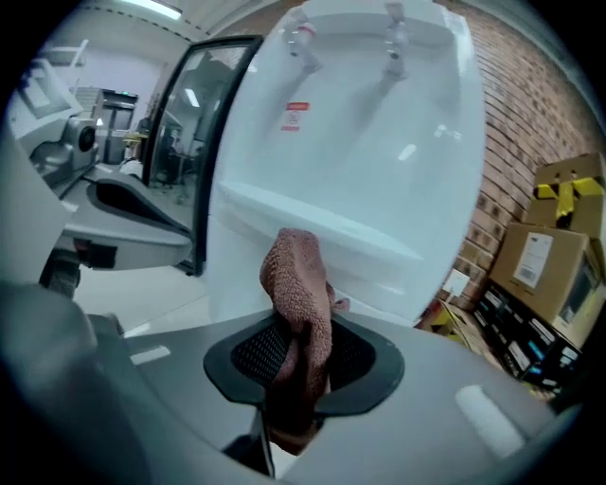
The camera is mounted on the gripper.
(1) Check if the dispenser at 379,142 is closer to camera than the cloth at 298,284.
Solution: No.
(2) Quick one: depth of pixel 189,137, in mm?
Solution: It's 387 mm away.
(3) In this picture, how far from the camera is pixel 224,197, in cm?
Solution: It's 17.2 cm away.
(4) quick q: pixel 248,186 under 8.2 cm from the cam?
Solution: No.
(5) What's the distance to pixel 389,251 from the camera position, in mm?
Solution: It's roughly 94 mm from the lens.
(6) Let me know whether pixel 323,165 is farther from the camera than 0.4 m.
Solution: No.
